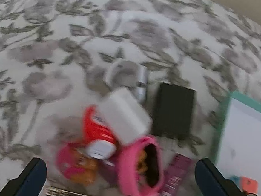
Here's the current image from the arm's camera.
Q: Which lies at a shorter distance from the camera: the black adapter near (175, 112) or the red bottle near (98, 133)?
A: red bottle
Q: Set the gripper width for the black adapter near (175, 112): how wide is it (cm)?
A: 4.3
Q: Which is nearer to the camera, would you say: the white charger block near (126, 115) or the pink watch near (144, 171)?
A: white charger block
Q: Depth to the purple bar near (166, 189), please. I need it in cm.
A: 16.5
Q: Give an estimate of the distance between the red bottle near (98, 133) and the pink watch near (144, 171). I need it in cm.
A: 6.8
